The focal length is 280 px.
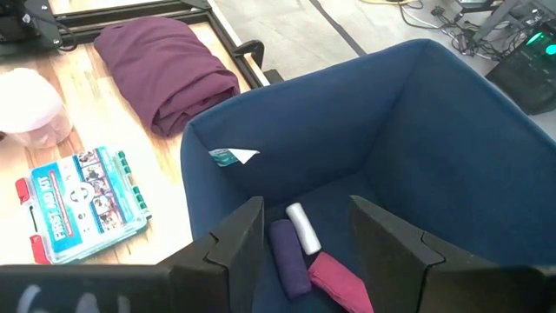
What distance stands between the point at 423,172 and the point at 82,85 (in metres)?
0.60

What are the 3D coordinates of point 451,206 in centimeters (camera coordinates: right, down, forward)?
(20.4, 5.7, 33.1)

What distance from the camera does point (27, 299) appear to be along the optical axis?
0.119 feet

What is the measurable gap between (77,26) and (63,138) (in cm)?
28.6

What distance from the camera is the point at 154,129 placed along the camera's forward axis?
1.589 feet

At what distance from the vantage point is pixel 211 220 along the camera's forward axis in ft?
0.77

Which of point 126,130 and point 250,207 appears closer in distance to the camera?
point 250,207

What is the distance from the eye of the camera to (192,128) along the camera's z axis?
0.800ft

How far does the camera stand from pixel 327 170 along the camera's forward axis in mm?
427

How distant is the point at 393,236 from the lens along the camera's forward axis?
0.232ft

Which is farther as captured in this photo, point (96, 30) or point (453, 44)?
point (453, 44)

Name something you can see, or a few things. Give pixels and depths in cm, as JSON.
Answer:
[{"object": "dark purple roll", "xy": [287, 256], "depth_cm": 40.2}, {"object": "large navy-blue fabric bin", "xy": [408, 113], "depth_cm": 33.1}, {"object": "small white cylinder", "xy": [301, 228], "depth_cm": 42.7}, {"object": "white packet", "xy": [234, 156], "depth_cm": 29.6}, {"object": "maroon roll", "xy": [340, 280], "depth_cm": 39.2}]

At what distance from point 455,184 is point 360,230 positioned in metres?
0.28

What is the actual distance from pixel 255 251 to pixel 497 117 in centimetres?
27.1

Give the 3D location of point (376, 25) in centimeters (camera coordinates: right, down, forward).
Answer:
(85.2, -115.1, 243.3)

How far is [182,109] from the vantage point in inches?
18.70

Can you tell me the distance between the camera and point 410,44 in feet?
0.89

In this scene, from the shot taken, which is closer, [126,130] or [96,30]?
[126,130]
